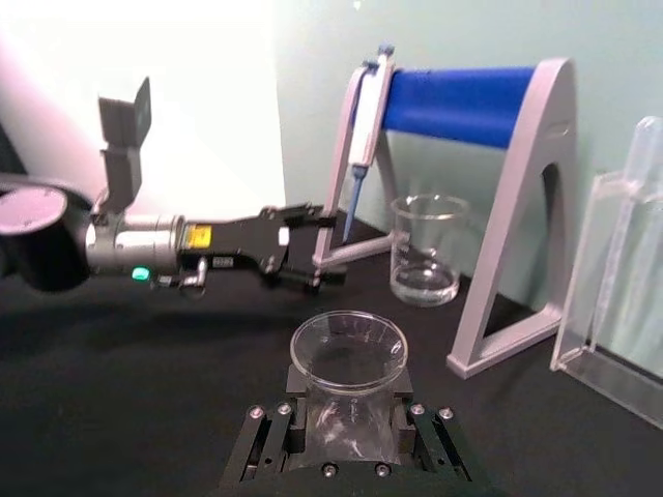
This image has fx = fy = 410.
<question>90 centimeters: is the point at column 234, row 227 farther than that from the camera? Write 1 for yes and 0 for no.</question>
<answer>0</answer>
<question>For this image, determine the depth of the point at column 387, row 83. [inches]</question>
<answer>~18.6 inches</answer>
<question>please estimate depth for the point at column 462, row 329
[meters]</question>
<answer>~0.382 meters</answer>
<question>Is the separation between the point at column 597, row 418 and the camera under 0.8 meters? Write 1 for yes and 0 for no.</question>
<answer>1</answer>
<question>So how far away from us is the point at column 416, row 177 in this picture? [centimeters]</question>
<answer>~62.5 centimeters</answer>
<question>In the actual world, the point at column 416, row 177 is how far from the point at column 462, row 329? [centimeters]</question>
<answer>~30.5 centimeters</answer>
